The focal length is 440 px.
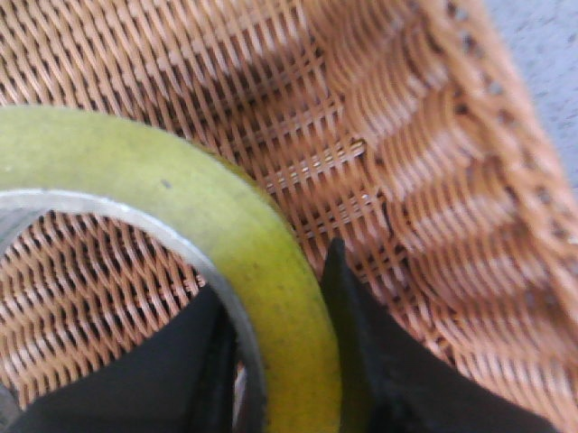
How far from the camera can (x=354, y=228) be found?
170mm

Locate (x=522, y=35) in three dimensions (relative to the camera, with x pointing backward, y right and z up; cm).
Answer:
(-18.2, 9.5, 6.6)

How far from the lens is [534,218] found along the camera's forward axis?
0.12 metres

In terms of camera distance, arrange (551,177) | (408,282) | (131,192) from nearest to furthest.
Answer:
(131,192), (551,177), (408,282)

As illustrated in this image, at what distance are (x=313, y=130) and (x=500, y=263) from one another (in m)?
0.08

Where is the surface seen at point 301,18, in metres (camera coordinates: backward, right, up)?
(-0.173, 0.004, 0.069)

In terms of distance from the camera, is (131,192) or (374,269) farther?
(374,269)

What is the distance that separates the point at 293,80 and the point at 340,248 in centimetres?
7.8

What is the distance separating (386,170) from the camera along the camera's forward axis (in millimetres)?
165

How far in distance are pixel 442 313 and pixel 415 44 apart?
3.77 inches

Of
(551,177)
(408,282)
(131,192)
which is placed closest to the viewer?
(131,192)

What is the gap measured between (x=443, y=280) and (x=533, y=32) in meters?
0.11

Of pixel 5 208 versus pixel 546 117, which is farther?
pixel 546 117

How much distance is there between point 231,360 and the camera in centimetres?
9.2

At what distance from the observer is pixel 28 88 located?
187 millimetres

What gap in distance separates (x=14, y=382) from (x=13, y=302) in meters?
0.03

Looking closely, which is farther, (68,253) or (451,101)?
(68,253)

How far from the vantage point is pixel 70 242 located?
0.19 metres

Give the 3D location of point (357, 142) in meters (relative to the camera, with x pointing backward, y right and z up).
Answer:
(-0.171, 0.026, 0.021)

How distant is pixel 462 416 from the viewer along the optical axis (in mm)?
62

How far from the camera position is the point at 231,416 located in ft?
0.32

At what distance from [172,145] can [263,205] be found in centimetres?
2.1

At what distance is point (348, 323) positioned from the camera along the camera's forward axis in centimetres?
9.4
